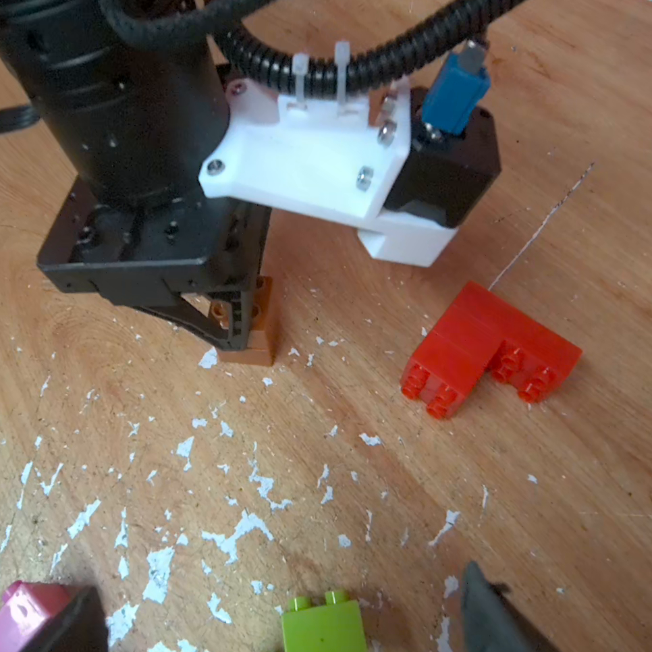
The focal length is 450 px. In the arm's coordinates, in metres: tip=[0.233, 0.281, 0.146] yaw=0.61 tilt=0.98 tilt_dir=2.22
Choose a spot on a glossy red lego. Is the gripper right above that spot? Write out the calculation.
Glossy red lego: pixel (484, 335)
Going straight down, the gripper lands at: (299, 615)
Error right in the image ~ 0.095 m
Error up in the image ~ 0.118 m
Image right, in the arm's axes = (cos(yaw), sin(yaw)) = (cos(0.61), sin(0.61)) = (0.820, 0.573)
Image up, in the arm's axes = (-sin(yaw), cos(yaw)) = (-0.573, 0.820)
Move = error right * image right + error up * image up = 0.095 * (0.820, 0.573) + 0.118 * (-0.573, 0.820) = (0.010, 0.151) m
Goal = tip + move = (0.233, 0.281) + (0.010, 0.151) = (0.243, 0.432) m
Length of the move = sqrt(0.010**2 + 0.151**2) = 0.151 m
Lined up (within 0.02 m)? 0.151 >= 0.02, so no
